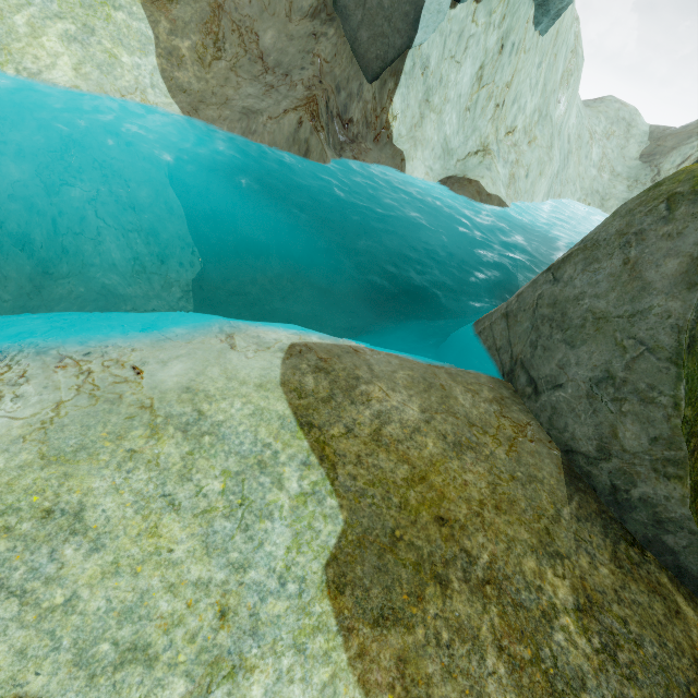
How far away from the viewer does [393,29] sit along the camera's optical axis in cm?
1520

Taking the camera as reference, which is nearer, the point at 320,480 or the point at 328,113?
the point at 320,480

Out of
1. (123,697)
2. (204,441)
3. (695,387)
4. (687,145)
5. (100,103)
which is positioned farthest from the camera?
(687,145)

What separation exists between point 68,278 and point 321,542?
505 inches

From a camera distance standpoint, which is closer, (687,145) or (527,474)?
(527,474)

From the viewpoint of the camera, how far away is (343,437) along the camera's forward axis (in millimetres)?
5441

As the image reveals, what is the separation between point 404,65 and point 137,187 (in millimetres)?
13720

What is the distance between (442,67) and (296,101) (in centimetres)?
857

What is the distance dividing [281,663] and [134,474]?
101 inches

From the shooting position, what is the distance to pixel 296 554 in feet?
13.5

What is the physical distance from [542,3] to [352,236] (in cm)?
1527

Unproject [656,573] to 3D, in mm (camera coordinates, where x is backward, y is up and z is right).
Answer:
(-5535, -3555, 4869)

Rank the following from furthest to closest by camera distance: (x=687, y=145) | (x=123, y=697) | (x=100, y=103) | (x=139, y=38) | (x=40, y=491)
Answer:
(x=687, y=145) > (x=139, y=38) > (x=100, y=103) > (x=40, y=491) > (x=123, y=697)

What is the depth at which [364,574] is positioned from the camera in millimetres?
4199

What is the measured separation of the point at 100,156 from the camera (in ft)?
40.9

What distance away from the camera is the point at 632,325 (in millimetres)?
6016

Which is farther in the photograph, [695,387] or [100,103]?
[100,103]

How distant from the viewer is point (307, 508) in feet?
14.8

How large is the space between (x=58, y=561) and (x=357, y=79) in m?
19.9

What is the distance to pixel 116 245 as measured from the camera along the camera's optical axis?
12.4m

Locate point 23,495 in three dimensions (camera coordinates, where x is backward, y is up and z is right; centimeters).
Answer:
(-369, -155, -344)

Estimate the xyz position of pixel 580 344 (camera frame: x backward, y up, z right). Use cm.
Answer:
(-656, 9, 436)

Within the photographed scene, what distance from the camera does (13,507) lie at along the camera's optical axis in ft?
11.8
